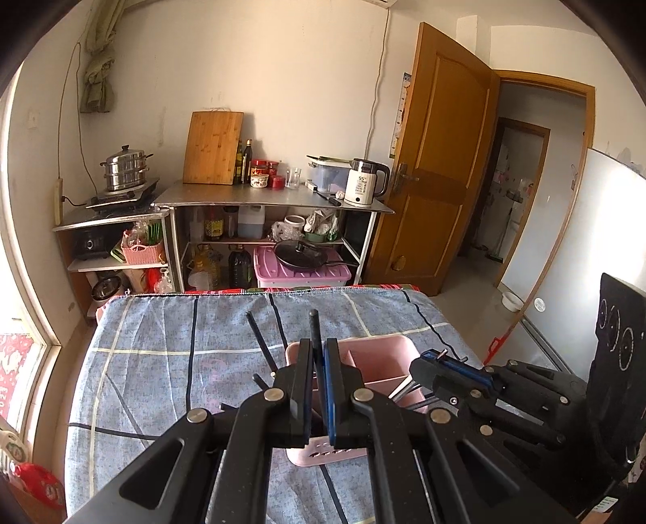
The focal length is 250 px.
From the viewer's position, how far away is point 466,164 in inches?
52.65

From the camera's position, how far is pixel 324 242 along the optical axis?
158.2 cm

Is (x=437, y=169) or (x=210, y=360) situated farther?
(x=437, y=169)

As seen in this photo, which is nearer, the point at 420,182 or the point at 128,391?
the point at 128,391

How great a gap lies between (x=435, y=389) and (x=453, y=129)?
5.372 feet

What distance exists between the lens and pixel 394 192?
1.33 metres

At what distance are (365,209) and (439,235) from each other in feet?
2.53

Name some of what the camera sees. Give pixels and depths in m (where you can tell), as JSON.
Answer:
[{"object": "pink utensil holder", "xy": [380, 355], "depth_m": 0.289}, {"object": "black chopstick", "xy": [314, 329]}, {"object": "blue checked cloth", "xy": [162, 363], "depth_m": 0.332}]

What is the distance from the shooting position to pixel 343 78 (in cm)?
116.0

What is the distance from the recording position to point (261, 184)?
127.9 cm

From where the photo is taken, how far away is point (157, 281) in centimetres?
124.7

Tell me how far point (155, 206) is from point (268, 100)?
0.88m

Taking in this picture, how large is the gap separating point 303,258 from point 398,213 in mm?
644

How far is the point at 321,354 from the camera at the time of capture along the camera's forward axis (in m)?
0.12

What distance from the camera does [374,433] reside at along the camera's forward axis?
0.06 meters

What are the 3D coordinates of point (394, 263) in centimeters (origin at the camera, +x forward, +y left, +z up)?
(164.4, -50.8, 12.7)

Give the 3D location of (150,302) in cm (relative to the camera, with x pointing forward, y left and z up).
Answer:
(43.2, 35.7, -4.1)

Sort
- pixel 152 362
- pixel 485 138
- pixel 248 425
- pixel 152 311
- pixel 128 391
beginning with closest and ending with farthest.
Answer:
1. pixel 248 425
2. pixel 128 391
3. pixel 152 362
4. pixel 152 311
5. pixel 485 138
